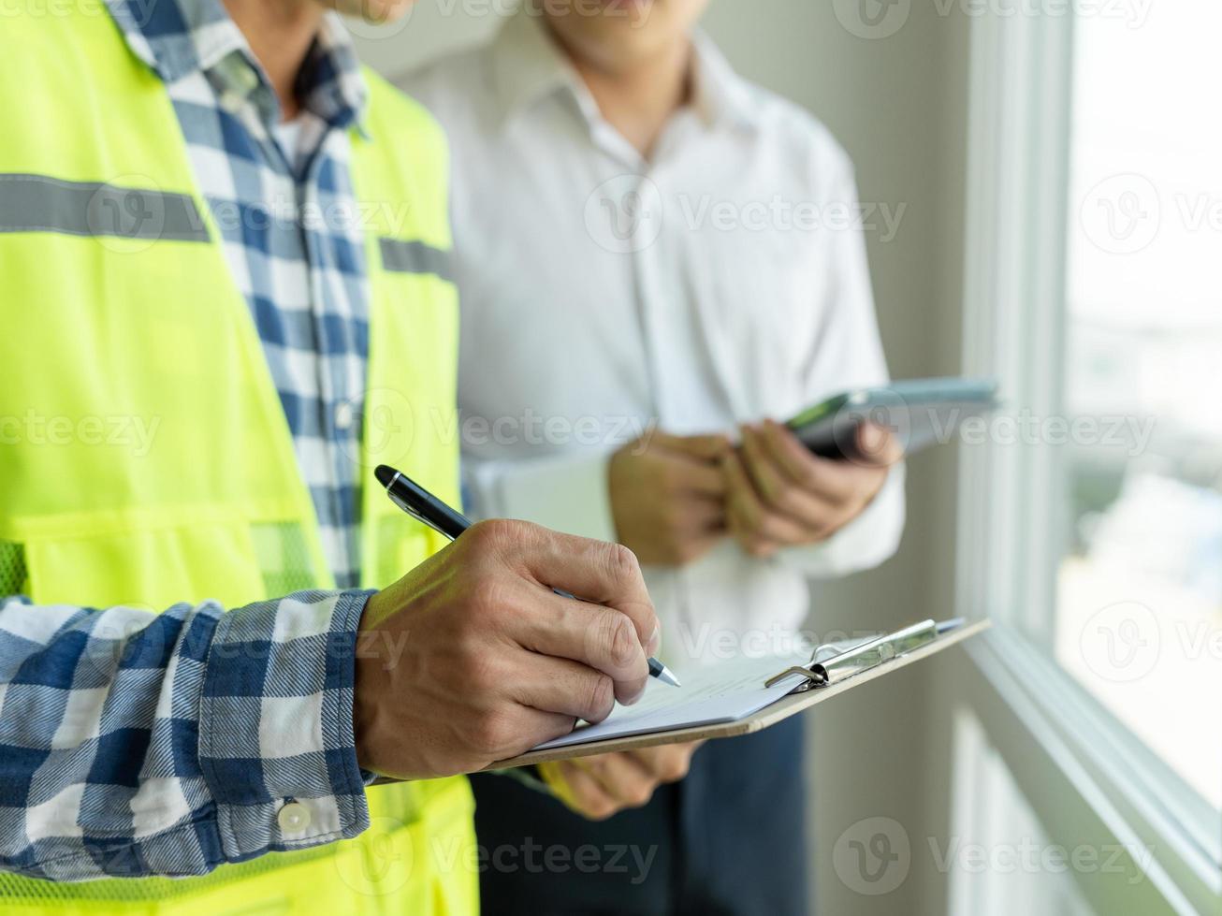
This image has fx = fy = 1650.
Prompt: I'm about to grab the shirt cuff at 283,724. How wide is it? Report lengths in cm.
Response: 6.1

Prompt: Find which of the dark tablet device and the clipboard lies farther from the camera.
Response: dark tablet device

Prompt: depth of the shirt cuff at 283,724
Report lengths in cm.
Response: 65.7

